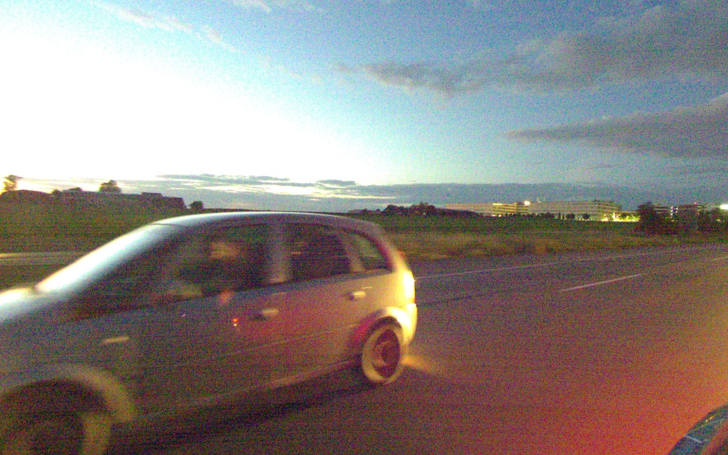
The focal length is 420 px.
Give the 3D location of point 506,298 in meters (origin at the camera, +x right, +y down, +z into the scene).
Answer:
(3.04, 1.46, 8.97)

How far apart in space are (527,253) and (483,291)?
49.8ft

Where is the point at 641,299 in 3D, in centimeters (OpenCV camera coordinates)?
(587, 148, 887)

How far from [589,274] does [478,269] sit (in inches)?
138

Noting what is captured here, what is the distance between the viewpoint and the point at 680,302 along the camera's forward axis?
8.68m

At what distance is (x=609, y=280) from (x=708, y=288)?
7.30ft

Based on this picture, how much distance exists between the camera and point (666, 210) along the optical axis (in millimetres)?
59038

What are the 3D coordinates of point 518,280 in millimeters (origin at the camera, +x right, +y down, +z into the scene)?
(4373, 1455, 11898)

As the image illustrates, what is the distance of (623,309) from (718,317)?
1.37 metres

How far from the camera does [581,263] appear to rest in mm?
18098

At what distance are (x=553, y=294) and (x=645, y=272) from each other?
7444 millimetres

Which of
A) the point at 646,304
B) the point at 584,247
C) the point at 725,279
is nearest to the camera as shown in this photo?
the point at 646,304

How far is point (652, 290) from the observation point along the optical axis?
33.7 feet

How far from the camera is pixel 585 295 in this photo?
31.1 ft

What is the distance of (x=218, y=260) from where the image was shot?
9.96 ft

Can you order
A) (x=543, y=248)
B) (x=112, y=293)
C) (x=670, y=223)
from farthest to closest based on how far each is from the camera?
(x=670, y=223), (x=543, y=248), (x=112, y=293)

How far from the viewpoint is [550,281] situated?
39.0 feet

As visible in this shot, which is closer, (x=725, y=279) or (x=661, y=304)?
(x=661, y=304)

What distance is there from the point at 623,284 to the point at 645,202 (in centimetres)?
5555

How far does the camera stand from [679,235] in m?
52.6

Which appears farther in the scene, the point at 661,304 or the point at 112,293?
the point at 661,304

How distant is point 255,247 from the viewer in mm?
3294
